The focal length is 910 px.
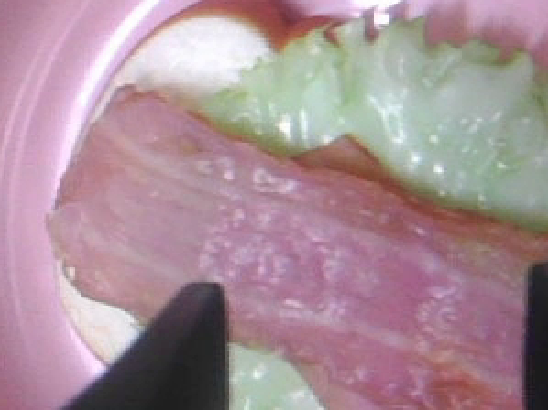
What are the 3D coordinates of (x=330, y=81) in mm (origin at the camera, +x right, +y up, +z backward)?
(12, 25, -188)

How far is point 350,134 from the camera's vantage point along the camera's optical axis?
18.9cm

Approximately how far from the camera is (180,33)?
7.93 inches

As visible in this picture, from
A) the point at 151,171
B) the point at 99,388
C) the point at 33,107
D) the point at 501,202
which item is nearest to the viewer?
the point at 99,388

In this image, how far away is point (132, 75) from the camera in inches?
8.25

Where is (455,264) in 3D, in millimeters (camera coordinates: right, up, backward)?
(37, -12, -189)

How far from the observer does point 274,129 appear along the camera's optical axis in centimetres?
19.4

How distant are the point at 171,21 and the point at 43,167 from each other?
0.056 metres

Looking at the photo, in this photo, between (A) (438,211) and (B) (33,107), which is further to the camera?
(B) (33,107)

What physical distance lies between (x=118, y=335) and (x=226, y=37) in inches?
2.99

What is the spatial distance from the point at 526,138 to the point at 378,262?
0.040 meters

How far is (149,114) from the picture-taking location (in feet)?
0.665

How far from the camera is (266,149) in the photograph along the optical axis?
0.642 ft

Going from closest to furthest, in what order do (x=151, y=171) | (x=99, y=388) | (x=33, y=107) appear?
(x=99, y=388), (x=151, y=171), (x=33, y=107)

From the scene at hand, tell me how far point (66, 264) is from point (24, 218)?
0.082 ft

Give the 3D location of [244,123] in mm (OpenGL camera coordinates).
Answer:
(-6, 17, -196)

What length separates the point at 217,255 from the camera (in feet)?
0.663

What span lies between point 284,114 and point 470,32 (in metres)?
0.045

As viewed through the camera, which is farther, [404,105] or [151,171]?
[151,171]

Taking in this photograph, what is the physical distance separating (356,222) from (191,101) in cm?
4.5

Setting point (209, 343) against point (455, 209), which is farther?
point (455, 209)

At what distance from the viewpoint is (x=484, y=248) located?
185 mm

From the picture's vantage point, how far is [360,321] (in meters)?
0.196
